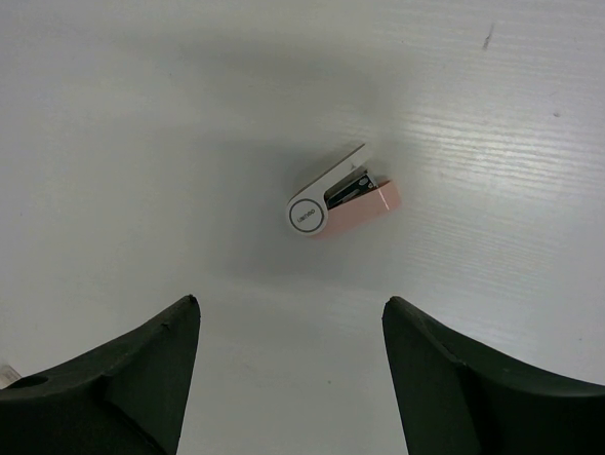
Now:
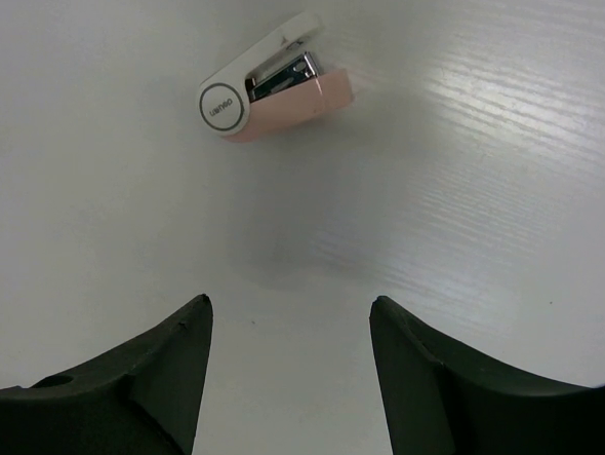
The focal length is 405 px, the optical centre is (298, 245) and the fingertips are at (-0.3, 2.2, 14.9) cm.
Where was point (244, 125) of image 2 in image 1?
[324, 227]
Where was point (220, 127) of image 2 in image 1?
[306, 230]
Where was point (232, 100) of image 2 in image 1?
[314, 210]
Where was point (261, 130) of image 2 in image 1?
[337, 229]
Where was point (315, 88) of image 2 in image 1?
[378, 197]
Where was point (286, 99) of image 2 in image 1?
[356, 205]
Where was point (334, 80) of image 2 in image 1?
[389, 189]
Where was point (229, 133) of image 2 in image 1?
[312, 233]
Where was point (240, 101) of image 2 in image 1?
[321, 210]
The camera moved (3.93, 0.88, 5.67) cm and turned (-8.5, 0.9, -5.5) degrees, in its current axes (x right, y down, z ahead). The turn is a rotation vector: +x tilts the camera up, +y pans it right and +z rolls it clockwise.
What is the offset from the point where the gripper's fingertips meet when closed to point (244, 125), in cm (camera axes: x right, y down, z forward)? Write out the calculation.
Match in image 1: (324, 227)
Lens distortion: small
Corrected for the turn = (324, 227) rotated by (8.5, -0.9, 5.5) degrees = (323, 168)
Parallax in x = 323 - 244 = 79 px
Pixels from centre = 323 - 298 = 25 px
Depth = (focal length * move right - pixels from centre * move ahead) / parallax = (405 * 3.93 - 25 * 5.67) / 79 = (1591.65 - 141.75) / 79 = 1449.9 / 79 = 18.4 cm
Right of the camera = (x - centre x) * depth / focal length = (244 - 298) * 18.4 / 405 = -2.5 cm
Down from the camera = (y - centre y) * depth / focal length = (125 - 245) * 18.4 / 405 = -5.5 cm
From the fingertips = (right, down, depth) - fingertips = (-2.5, -5.5, 18.4) - (-0.3, 2.2, 14.9) = (-2.2, -7.7, 3.5) cm
Would closing now pinch that exact spot? no
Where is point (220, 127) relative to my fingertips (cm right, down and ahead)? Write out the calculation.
Match in image 1: (306, 230)
Lens distortion: small
Corrected for the turn = (306, 230) rotated by (8.5, -0.9, 5.5) degrees = (304, 170)
Parallax in x = 304 - 220 = 84 px
Pixels from centre = 304 - 298 = 6 px
Depth = (focal length * move right - pixels from centre * move ahead) / parallax = (405 * 3.93 - 6 * 5.67) / 84 = (1591.65 - 34.02) / 84 = 1557.63 / 84 = 18.5 cm
Right of the camera = (x - centre x) * depth / focal length = (220 - 298) * 18.5 / 405 = -3.6 cm
Down from the camera = (y - centre y) * depth / focal length = (127 - 245) * 18.5 / 405 = -5.4 cm
From the fingertips = (right, down, depth) - fingertips = (-3.6, -5.4, 18.5) - (-0.3, 2.2, 14.9) = (-3.3, -7.6, 3.6) cm
Would closing now pinch that exact spot? no
